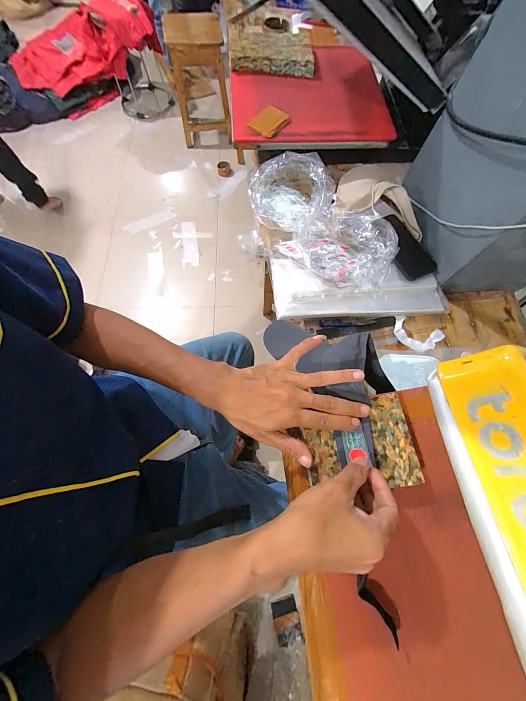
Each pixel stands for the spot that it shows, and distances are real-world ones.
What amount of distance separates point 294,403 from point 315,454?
0.069m

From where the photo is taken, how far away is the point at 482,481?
0.396ft

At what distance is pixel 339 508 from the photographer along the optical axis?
256 mm

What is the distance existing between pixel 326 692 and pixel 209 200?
192.1 centimetres

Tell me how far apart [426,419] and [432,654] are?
0.806ft

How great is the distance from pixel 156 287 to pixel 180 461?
1.302 meters

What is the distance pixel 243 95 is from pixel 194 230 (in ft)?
2.999

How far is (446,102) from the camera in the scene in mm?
508

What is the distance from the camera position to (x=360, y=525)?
25.1cm

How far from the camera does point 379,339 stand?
0.561m

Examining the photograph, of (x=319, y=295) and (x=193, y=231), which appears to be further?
(x=193, y=231)

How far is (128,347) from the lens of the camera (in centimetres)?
35.1

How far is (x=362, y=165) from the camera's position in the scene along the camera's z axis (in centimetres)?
69.8

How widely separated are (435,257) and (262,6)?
132.8 centimetres

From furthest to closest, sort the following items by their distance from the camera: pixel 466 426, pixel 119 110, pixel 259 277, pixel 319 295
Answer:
pixel 119 110 → pixel 259 277 → pixel 319 295 → pixel 466 426

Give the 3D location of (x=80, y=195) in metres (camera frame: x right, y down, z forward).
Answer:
(-1.206, -1.052, 1.758)

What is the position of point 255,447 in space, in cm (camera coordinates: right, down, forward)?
(-2.7, 40.8, 120.5)

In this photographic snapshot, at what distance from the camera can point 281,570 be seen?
0.806 ft

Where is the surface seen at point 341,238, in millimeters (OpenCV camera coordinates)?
(177, -255, 580)

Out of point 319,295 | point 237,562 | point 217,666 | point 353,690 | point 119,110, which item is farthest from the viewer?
point 119,110

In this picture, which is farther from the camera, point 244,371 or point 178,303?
point 178,303

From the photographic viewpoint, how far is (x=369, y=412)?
1.141ft
